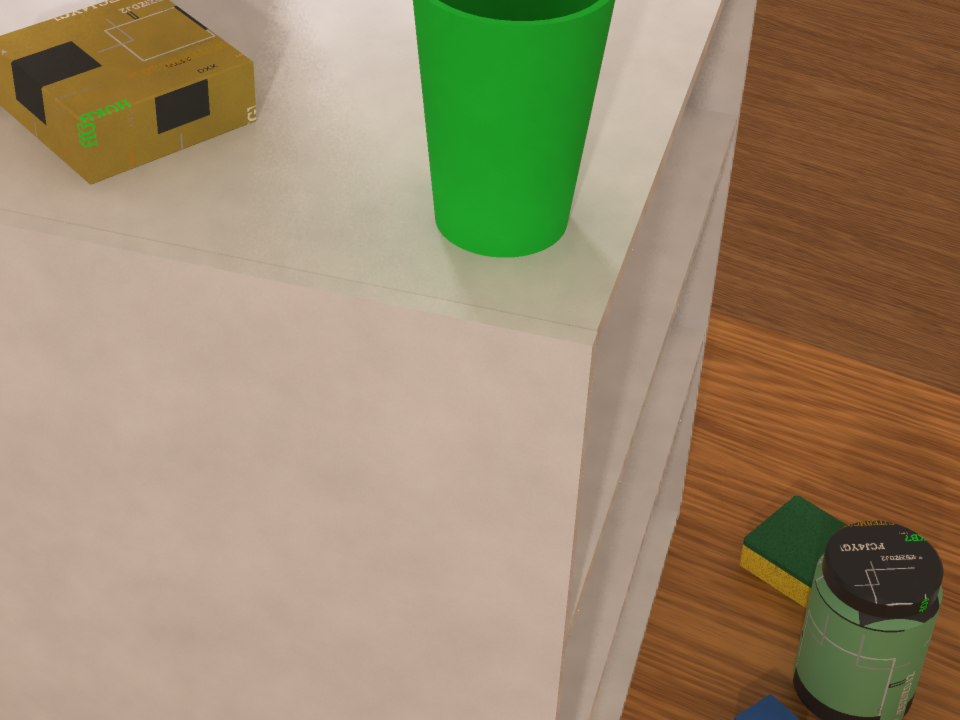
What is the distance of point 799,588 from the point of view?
1193 mm

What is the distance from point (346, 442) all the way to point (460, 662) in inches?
4.71

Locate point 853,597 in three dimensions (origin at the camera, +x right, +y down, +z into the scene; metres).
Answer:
(0.217, 0.138, 1.054)

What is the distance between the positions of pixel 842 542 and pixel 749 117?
6.586 ft

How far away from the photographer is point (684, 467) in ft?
4.030

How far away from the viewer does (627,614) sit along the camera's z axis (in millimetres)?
1179

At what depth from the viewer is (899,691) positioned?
1.097 metres

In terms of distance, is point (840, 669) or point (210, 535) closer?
point (210, 535)

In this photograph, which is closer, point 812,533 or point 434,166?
point 434,166

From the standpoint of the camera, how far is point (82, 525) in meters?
0.763

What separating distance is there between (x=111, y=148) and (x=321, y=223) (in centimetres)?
8.6

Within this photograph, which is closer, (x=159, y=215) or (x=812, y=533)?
(x=159, y=215)

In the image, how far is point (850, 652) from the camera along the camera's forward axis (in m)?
1.075

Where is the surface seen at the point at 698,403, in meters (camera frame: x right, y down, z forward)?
(0.164, 0.033, 1.356)

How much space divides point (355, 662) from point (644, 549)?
0.485 metres

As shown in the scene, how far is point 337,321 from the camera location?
0.653 meters

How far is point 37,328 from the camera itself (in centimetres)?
69.8
